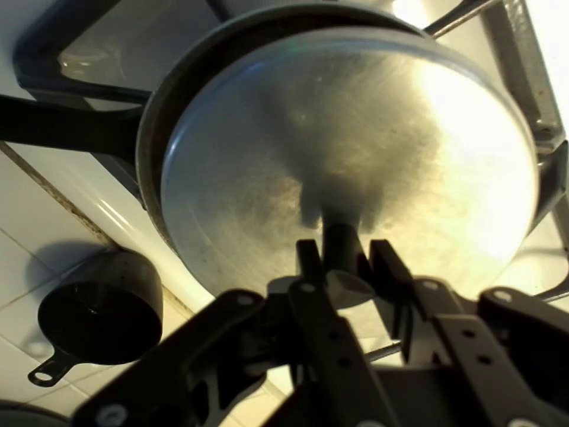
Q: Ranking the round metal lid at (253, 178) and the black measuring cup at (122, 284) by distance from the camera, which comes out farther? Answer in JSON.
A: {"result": "black measuring cup"}
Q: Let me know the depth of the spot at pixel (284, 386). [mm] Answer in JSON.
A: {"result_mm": 447}
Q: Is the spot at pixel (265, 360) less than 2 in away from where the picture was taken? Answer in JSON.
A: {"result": false}
